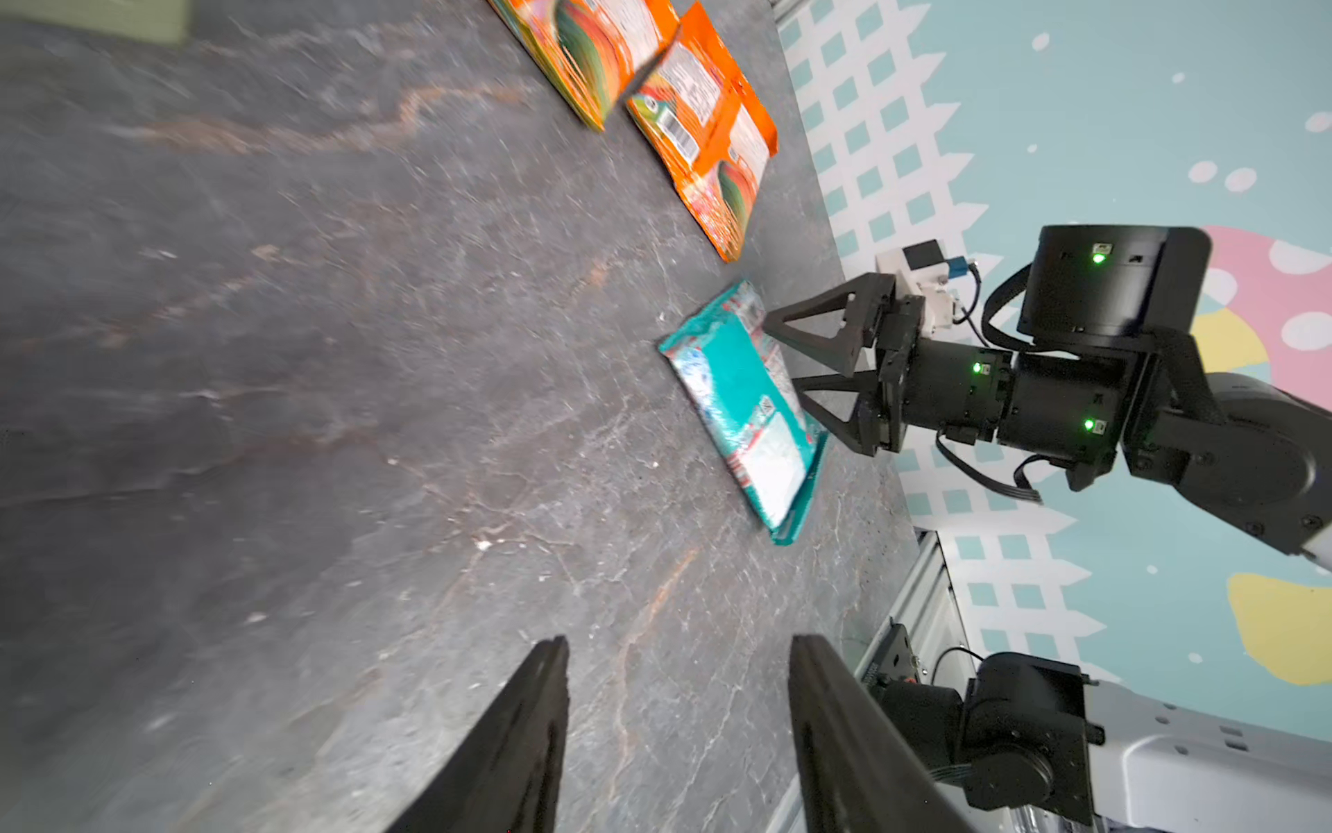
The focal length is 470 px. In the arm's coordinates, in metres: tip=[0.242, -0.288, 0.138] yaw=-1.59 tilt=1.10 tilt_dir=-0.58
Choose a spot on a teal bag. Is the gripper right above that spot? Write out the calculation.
Teal bag: pixel (723, 354)
Where the gripper would land: (432, 641)
Gap right in the picture ≈ 0.163 m
Gap up in the picture ≈ 0.169 m
Picture right, in the arm's axes = (cos(yaw), sin(yaw)) = (cos(-1.59), sin(-1.59)) = (-0.019, -1.000)
Picture up, in the arm's axes = (-sin(yaw), cos(yaw)) = (1.000, -0.019)
Move = gap right * picture right + gap up * picture up = 0.163 * (-0.019, -1.000) + 0.169 * (1.000, -0.019) = (0.166, -0.166) m
New position = tip + move = (0.242, -0.288) + (0.166, -0.166) = (0.408, -0.454) m
Distance to move = sqrt(0.166^2 + (-0.166)^2) = 0.235 m
Lined up (within 0.02 m)? 0.235 >= 0.02, so no
